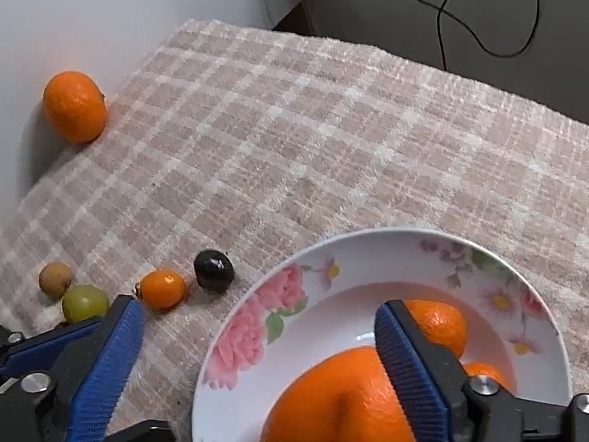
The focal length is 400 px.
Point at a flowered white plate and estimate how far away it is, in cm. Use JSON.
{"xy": [247, 330], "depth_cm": 19.3}
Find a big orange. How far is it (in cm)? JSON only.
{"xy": [337, 430], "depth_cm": 11.9}
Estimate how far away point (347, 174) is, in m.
0.256
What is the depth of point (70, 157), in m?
0.377
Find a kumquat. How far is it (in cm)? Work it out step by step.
Location: (164, 289)
Edges: (152, 309), (171, 269)
Apparent span = √((171 - 152)² + (309 - 269)²) = 44 px
Real span ≈ 2.8 cm
Distance = focal length · real span / apparent span = 400 · 2.8 / 44 = 25.5 cm
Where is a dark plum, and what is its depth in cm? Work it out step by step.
Location: (213, 270)
Edges: (208, 249), (220, 294)
Apparent span = √((220 - 208)² + (294 - 249)²) = 47 px
Real span ≈ 2.9 cm
Distance = focal length · real span / apparent span = 400 · 2.9 / 47 = 24.7 cm
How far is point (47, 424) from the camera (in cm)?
6.2
